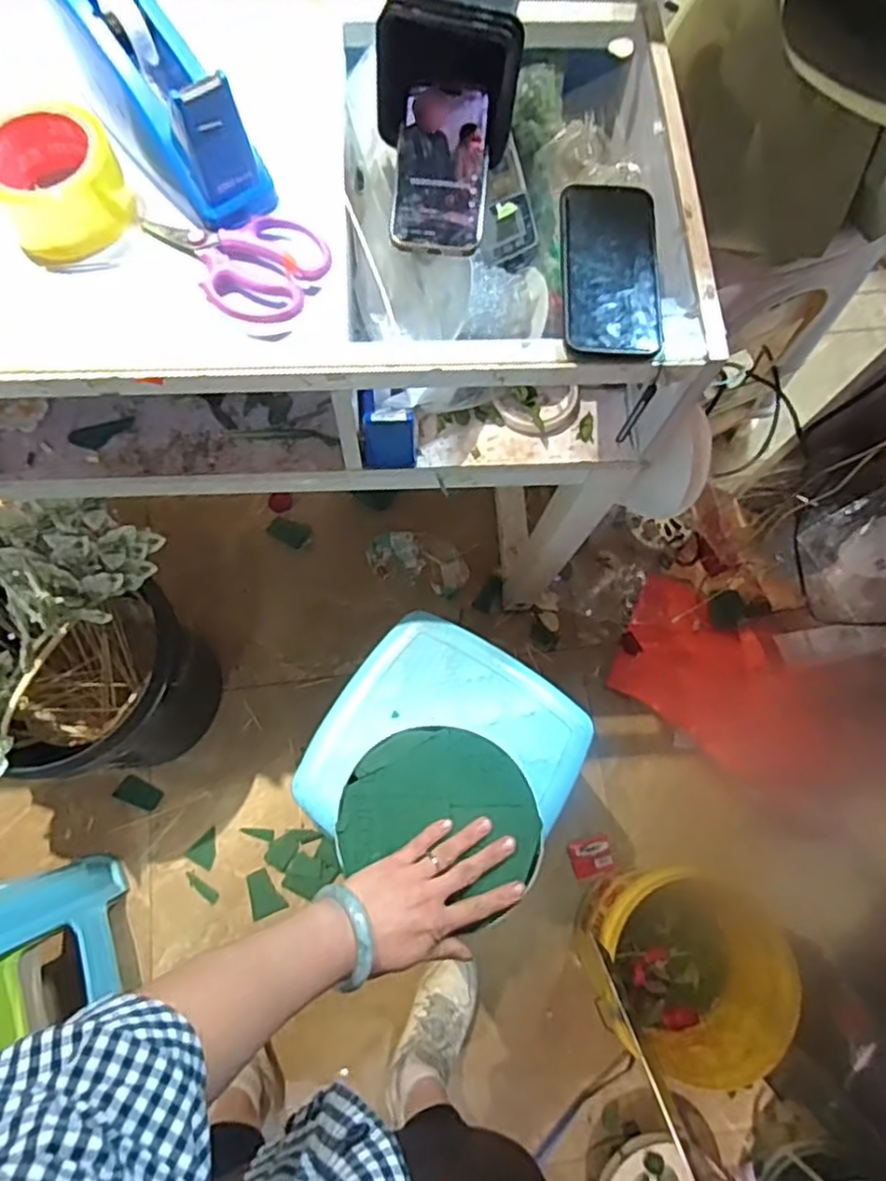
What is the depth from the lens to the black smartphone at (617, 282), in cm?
53.5
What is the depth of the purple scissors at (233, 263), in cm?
52.4
